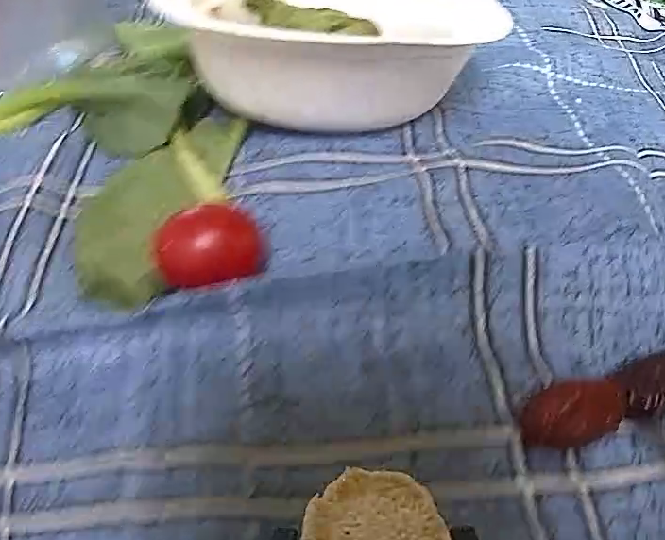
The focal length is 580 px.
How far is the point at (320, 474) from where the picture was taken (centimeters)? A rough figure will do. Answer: 14 centimeters.
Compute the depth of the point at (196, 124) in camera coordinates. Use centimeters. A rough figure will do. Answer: 24 centimeters.
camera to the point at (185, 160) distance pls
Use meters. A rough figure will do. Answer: 0.22 meters.
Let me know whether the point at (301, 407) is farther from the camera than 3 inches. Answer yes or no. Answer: Yes.
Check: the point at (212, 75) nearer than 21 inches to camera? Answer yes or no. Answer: Yes.
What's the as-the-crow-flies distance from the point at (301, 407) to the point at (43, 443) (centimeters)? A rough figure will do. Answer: 8 centimeters.
